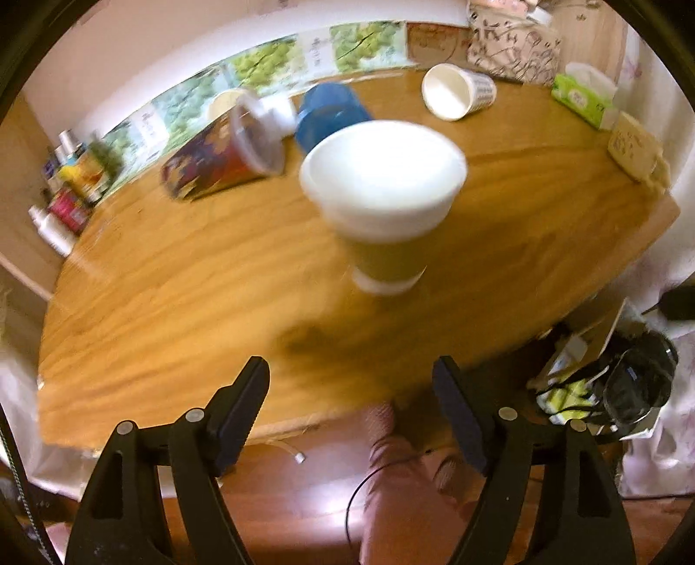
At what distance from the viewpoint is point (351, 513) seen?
63.8 centimetres

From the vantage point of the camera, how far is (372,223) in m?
0.098

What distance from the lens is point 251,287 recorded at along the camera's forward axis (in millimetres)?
187

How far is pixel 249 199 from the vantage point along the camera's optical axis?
233mm

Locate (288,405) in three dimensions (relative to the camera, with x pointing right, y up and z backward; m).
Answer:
(-0.035, -0.068, -0.146)

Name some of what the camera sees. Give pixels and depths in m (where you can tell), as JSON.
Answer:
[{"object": "printed clear-lidded cup", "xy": [222, 159]}, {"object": "brown paper cup", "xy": [385, 209]}, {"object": "black bag", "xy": [634, 383]}, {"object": "blue cup", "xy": [330, 115], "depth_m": 0.196}, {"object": "green tissue box", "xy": [584, 98]}, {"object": "white striped cup", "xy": [458, 91], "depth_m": 0.225}]

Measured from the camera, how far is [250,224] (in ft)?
0.711

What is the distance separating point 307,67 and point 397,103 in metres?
0.250

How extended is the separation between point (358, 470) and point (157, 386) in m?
0.762

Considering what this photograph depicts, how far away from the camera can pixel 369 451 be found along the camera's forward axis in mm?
732

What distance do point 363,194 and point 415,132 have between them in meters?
0.045

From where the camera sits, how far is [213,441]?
6.3 cm

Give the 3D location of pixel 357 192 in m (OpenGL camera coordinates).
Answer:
(0.004, 0.043, -0.113)

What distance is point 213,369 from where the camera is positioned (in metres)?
0.161

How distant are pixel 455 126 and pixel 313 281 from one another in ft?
0.832

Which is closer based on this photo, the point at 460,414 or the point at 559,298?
the point at 460,414

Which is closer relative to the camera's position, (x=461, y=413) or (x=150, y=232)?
(x=461, y=413)

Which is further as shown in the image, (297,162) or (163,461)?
(297,162)
